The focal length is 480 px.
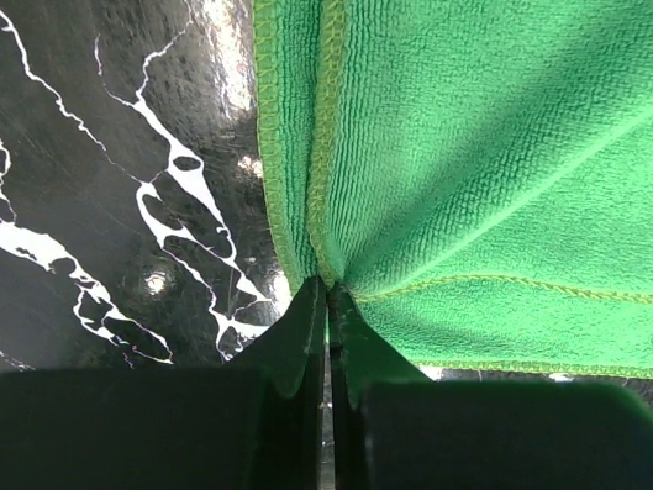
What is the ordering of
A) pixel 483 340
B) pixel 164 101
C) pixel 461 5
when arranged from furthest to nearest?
pixel 483 340
pixel 164 101
pixel 461 5

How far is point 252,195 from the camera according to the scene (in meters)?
0.140

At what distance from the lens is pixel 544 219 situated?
0.132 m

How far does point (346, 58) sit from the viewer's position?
0.110 m

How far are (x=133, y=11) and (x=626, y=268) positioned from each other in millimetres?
150

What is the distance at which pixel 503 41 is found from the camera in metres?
0.107

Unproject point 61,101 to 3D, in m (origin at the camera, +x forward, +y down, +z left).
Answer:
(0.124, -0.037, 0.069)

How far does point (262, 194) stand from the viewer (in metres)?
0.140

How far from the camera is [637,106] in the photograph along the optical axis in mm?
108

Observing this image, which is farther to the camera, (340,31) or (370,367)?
(340,31)

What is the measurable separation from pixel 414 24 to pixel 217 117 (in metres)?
0.055

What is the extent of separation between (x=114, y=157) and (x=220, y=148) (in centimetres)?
3.0

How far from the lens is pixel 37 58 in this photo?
117 mm

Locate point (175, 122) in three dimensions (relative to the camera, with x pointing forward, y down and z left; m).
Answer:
(0.127, -0.032, 0.040)

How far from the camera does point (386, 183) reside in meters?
0.128

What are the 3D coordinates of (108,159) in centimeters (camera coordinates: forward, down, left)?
(13.4, -2.4, 6.1)

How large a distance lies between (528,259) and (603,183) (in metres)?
0.029

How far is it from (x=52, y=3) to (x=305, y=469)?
0.373ft

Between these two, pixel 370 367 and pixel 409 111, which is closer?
pixel 370 367

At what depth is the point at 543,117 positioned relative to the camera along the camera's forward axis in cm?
11.3

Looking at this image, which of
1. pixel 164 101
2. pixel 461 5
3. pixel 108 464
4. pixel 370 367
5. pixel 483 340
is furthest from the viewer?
pixel 483 340

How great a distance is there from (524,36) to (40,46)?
4.50 inches

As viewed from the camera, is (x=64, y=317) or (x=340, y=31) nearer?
(x=340, y=31)
